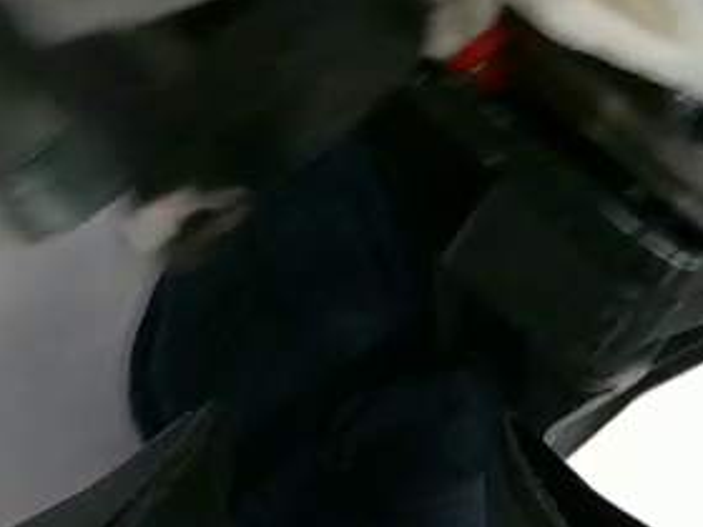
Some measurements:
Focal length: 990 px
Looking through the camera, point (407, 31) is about 2.7 inches away.
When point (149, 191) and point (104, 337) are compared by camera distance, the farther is point (104, 337).
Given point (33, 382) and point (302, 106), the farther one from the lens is point (33, 382).
